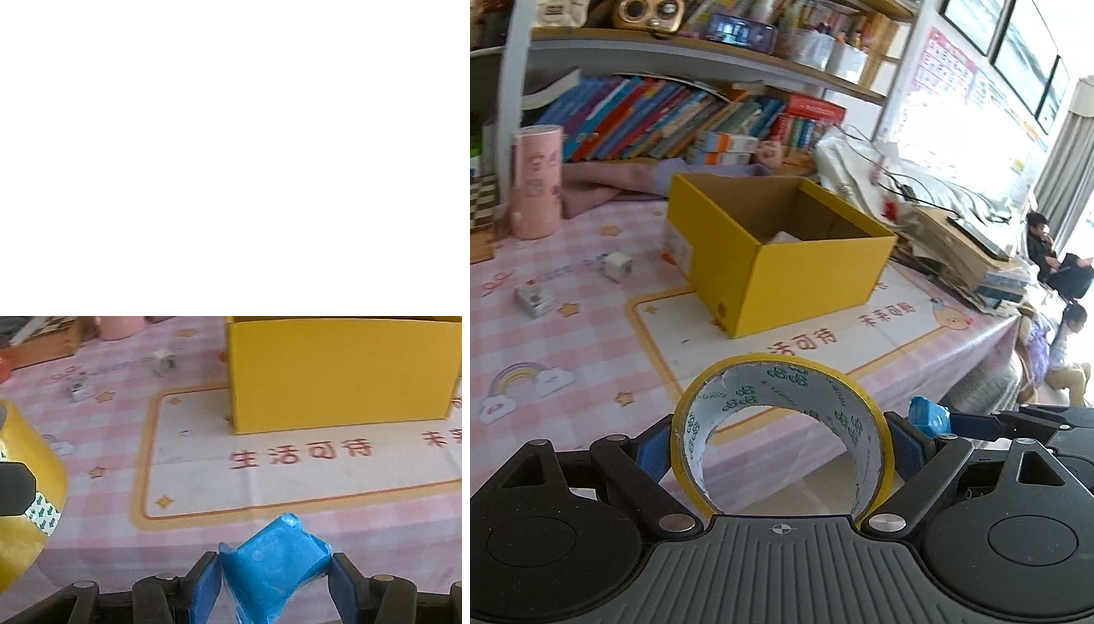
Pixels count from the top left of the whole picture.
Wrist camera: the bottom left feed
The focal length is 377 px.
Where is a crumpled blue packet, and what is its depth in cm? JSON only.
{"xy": [273, 574], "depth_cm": 12.3}
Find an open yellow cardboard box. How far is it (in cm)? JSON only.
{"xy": [346, 363], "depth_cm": 32.6}
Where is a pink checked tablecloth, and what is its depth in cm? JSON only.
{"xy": [195, 419], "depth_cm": 38.8}
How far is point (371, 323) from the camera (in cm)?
29.9
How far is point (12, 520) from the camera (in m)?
0.103
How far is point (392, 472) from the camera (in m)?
0.330
